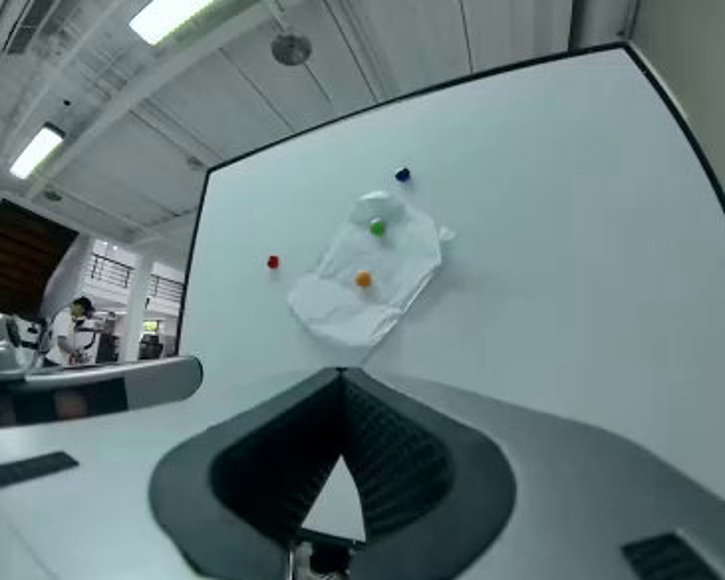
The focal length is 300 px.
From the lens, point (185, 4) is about 2.6 feet away.
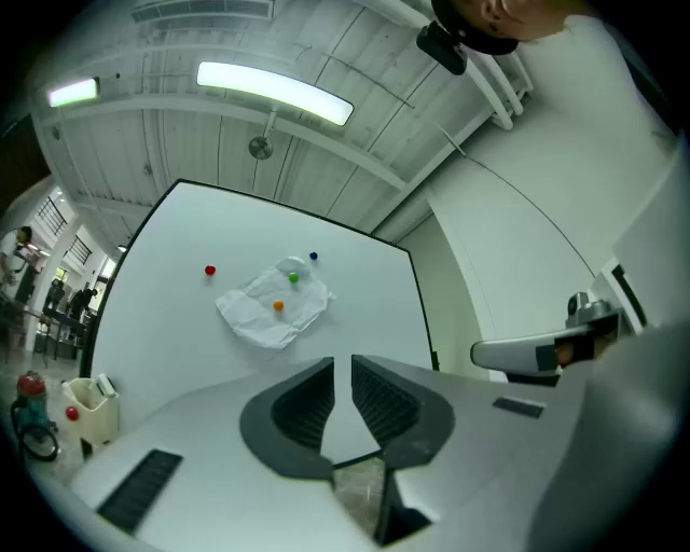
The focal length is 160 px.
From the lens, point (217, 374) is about 1.0 feet away.
